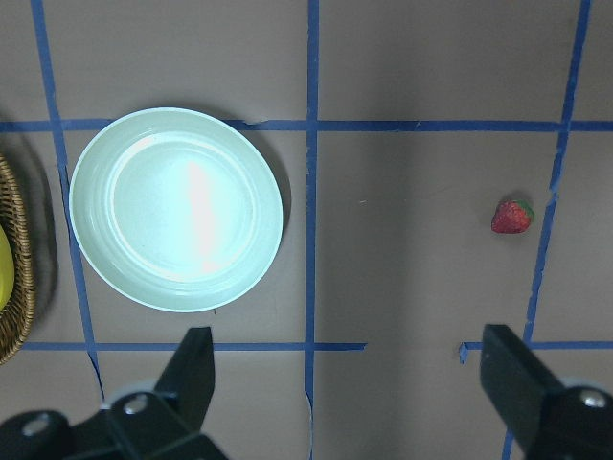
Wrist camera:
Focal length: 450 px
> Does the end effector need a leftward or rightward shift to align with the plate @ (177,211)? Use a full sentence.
Horizontally, the plate @ (177,211) is offset from the gripper to the left.
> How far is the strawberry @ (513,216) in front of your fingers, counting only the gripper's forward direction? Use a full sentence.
To be level with the strawberry @ (513,216), the gripper must still advance 27.0 cm.
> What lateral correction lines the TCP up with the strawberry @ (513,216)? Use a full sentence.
Measured sideways from the fingers, the position of the strawberry @ (513,216) is 17.0 cm to the right.
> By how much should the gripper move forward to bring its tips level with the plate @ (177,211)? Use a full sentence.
Measured along the approach axis, the fingertips are short of the plate @ (177,211) by 28.0 cm.
